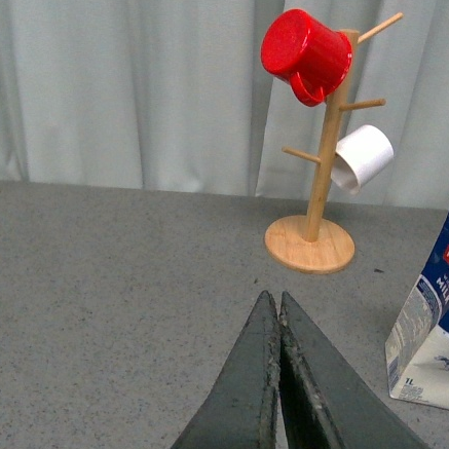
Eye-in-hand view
**Question:** Moving the red cup which way, left or right, would make it more off-centre in the picture?
**Answer:** right

**Question:** If you read the photo like a line of English text, does the red cup come after or before the middle?
**Answer:** after

